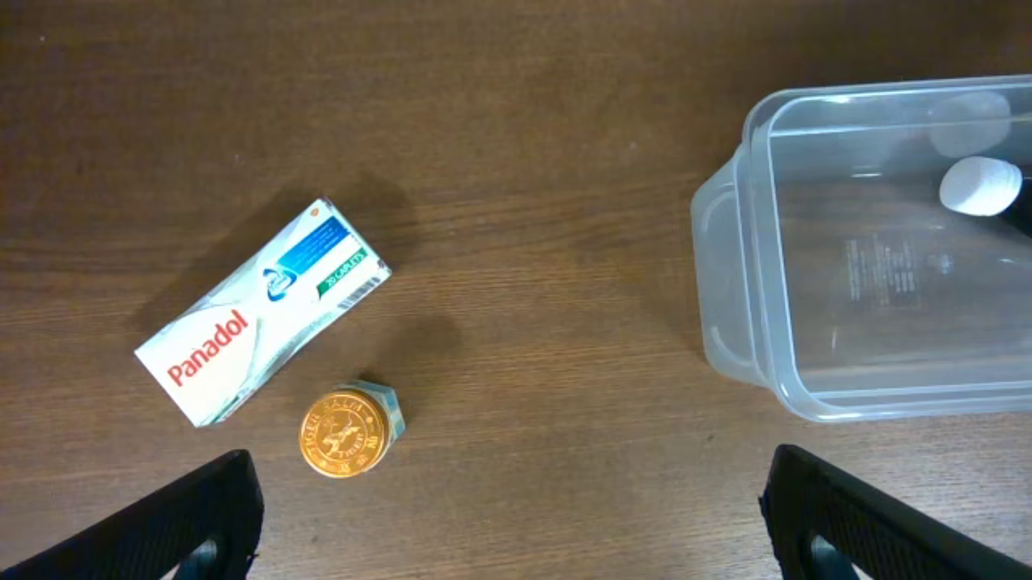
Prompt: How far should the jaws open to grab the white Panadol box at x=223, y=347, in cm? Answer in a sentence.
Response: Width-wise, the white Panadol box at x=223, y=347 comes in at 5 centimetres.

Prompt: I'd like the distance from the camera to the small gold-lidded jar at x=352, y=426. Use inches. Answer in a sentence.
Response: In camera coordinates, the small gold-lidded jar at x=352, y=426 has a depth of 9 inches.

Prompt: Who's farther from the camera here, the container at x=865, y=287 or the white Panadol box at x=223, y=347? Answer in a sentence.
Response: Depth comparison of the container at x=865, y=287 and the white Panadol box at x=223, y=347: the farther is the container.

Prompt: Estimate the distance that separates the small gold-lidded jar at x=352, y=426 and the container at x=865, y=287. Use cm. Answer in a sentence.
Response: Going straight from the small gold-lidded jar at x=352, y=426 to the container at x=865, y=287 covers 29 centimetres.

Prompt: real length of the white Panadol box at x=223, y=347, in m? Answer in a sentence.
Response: The longest measurement of the white Panadol box at x=223, y=347 is around 0.12 metres.

